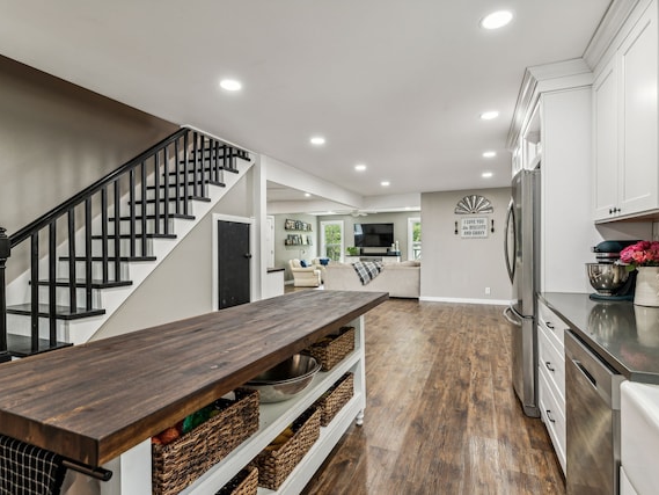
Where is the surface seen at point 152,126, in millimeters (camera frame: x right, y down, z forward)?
(-2052, -1394, 4286)

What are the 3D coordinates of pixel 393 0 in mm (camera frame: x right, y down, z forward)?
(315, -1224, 1831)

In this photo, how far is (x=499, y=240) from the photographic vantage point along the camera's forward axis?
7.43 metres

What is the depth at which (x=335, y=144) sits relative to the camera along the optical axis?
4398mm

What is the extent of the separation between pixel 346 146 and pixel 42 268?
3331mm

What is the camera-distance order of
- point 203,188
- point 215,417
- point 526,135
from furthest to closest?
point 203,188 → point 526,135 → point 215,417

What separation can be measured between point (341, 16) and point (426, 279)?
6656 mm

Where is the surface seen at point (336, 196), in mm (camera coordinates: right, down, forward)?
(138, -1027, 7441)

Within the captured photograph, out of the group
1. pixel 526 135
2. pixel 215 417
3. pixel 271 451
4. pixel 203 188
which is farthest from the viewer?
pixel 203 188

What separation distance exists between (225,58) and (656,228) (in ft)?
9.46

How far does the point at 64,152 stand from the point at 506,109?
4019 millimetres

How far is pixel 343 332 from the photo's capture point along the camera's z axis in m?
2.38

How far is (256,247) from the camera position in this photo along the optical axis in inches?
195

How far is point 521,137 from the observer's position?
11.4ft

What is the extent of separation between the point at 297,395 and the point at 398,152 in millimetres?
3731

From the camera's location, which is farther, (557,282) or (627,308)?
(557,282)

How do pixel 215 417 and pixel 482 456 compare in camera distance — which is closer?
pixel 215 417

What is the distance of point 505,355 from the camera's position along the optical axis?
13.1ft

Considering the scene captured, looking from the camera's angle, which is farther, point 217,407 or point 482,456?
point 482,456

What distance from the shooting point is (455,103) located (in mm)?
3142

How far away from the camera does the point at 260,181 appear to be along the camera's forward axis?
4.90m

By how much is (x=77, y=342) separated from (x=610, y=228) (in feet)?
11.9

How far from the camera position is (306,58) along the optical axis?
2.40 metres
